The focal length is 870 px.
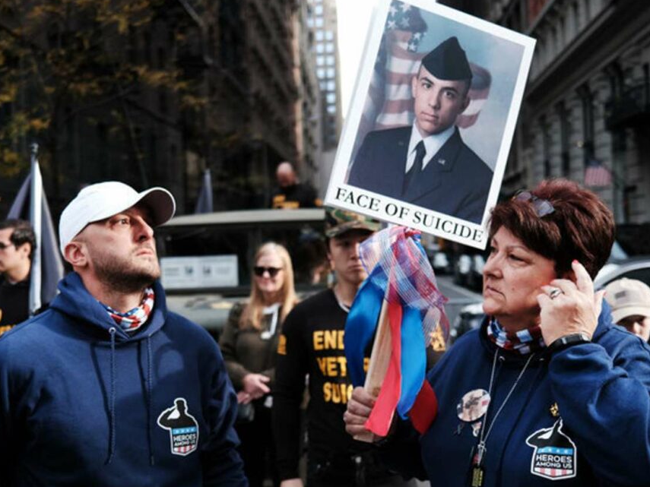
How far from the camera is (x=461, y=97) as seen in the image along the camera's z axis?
2.78 meters

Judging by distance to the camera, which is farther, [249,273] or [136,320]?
[249,273]

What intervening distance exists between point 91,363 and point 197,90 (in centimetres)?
1616

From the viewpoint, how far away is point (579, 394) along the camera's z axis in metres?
2.11

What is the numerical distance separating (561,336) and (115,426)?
4.44ft

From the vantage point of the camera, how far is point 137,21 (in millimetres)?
12185

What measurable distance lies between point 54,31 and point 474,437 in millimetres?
10901

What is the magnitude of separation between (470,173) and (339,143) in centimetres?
42

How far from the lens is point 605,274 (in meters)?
8.65

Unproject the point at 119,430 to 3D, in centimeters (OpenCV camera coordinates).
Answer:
(-63, 58, 267)

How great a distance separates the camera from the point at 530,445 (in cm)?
229

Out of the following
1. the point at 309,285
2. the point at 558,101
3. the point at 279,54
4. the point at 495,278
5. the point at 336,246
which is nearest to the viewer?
the point at 495,278

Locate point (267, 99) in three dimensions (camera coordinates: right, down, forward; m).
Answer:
(-3.27, -8.27, 49.95)

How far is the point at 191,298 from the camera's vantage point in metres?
7.22

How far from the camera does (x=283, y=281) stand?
5.64m

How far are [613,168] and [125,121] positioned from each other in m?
24.4

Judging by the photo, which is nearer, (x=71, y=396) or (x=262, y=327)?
(x=71, y=396)

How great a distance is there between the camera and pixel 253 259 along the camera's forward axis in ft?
24.3

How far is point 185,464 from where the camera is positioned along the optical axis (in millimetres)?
2826

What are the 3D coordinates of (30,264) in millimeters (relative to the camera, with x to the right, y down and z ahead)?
(-1908, 133, 5603)

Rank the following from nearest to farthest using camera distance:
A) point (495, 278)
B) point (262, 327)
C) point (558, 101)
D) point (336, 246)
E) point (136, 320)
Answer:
point (495, 278) → point (136, 320) → point (336, 246) → point (262, 327) → point (558, 101)

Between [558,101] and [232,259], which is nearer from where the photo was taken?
[232,259]

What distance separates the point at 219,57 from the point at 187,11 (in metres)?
16.2
